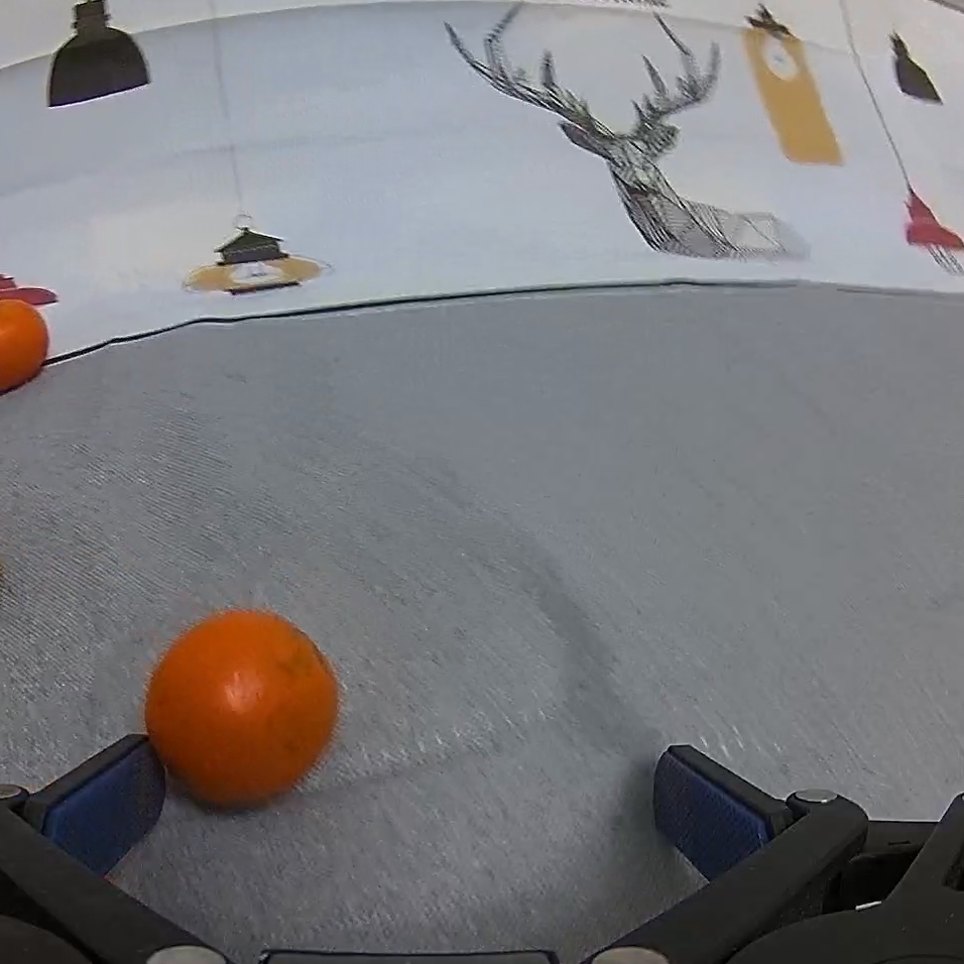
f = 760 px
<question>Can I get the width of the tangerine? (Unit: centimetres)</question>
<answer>3.7</answer>
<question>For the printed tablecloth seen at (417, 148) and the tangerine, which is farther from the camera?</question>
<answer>printed tablecloth</answer>
